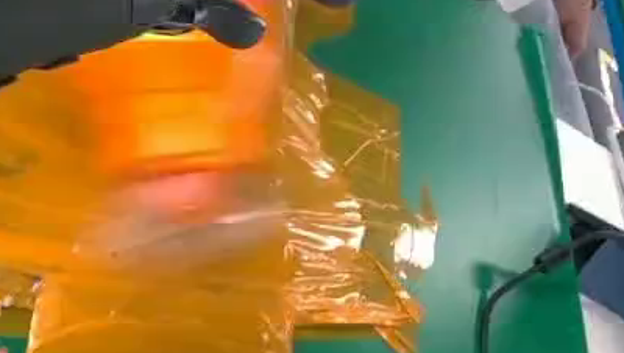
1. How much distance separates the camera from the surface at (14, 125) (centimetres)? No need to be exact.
26 centimetres
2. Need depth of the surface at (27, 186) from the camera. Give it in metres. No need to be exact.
0.26 metres
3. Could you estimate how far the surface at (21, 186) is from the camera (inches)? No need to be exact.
10 inches
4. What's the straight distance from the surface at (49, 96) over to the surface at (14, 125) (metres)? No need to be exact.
0.02 metres
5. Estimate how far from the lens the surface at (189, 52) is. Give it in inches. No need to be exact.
13 inches
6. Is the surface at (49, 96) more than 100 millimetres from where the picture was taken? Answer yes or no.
yes
